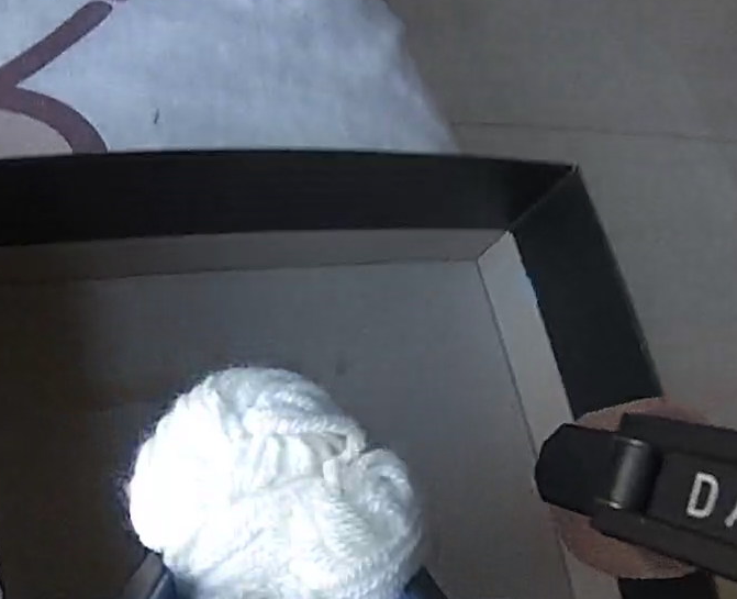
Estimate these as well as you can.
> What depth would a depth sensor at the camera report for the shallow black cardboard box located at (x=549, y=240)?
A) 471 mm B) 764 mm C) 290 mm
C
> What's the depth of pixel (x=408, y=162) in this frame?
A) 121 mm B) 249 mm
B
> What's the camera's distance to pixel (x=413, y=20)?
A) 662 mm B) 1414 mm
A
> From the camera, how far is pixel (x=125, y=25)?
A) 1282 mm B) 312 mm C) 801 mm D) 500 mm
B
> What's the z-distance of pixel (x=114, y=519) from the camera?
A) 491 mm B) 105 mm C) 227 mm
C
